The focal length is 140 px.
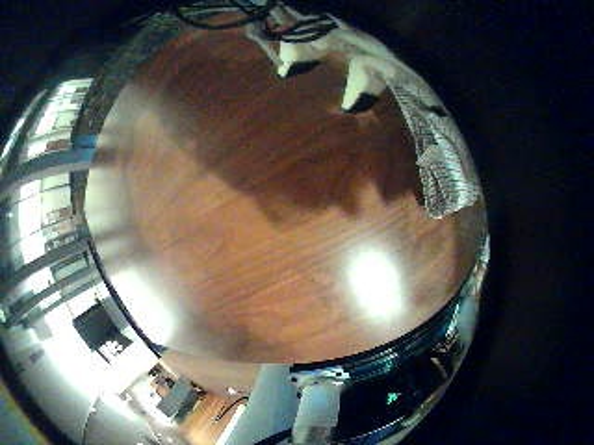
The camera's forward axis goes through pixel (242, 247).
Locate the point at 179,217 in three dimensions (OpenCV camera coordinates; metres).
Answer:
(-0.069, -0.032, 0.143)

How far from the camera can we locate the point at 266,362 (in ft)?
0.562

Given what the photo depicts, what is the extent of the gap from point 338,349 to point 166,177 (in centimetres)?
28.2

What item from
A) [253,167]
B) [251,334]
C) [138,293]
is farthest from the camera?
[138,293]

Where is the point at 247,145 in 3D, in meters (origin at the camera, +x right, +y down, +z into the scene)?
(0.005, -0.079, 0.093)

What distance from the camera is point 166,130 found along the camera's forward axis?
11.4 centimetres

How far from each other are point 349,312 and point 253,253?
0.357ft

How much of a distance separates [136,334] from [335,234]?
3.277 ft

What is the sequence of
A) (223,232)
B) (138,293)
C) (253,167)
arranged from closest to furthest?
(253,167), (223,232), (138,293)

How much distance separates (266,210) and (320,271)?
0.066 meters

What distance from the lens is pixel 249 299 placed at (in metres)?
0.140

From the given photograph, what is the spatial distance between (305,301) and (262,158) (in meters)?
0.127

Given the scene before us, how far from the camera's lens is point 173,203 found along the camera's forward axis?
140mm

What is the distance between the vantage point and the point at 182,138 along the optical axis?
0.362 feet

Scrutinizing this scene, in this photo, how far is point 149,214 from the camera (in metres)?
0.163

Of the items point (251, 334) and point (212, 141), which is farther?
point (251, 334)

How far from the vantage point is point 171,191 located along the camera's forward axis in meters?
0.136

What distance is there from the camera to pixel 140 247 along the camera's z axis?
199mm

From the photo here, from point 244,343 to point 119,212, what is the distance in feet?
1.013

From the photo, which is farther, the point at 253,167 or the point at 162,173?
the point at 162,173

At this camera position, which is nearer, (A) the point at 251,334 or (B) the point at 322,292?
(B) the point at 322,292

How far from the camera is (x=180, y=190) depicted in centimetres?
13.0

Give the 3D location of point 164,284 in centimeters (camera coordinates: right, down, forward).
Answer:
(-12.4, 6.1, 20.1)
